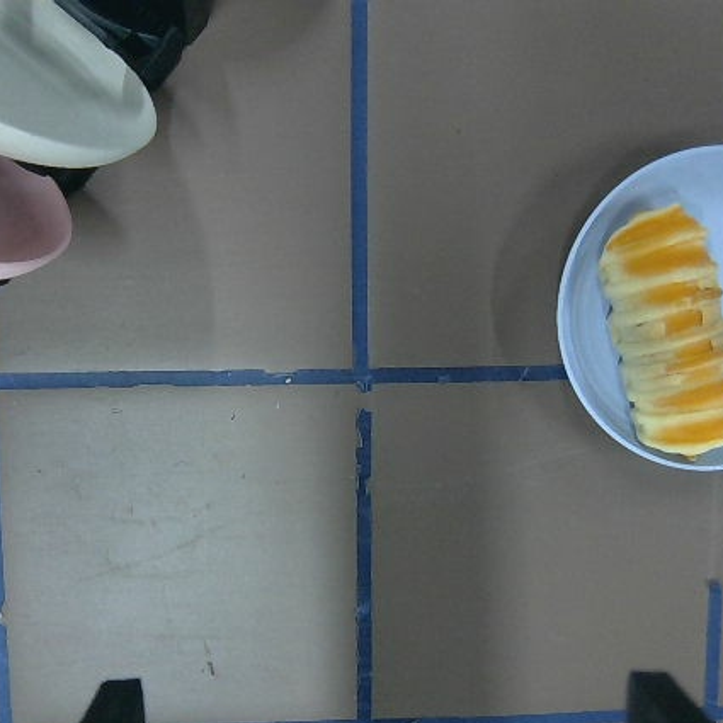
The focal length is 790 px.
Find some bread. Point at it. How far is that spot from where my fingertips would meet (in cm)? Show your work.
Where the fingertips would meet: at (378, 694), depth ~ 16.0 cm
Bread: at (659, 271), depth ~ 46.3 cm
Ahead = object depth - fingertip depth = 46.3 - 16.0 = 30.3 cm
Right of the fingertips ~ 18.8 cm
Down from the fingertips ~ -14.0 cm
Total distance = sqrt(ahead**2 + right**2 + down**2) = sqrt(30.3**2 + 18.8**2 + (-14.0)**2) = 38.3 cm
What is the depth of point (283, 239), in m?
0.496
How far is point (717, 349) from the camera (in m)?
0.471
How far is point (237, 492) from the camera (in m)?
0.514
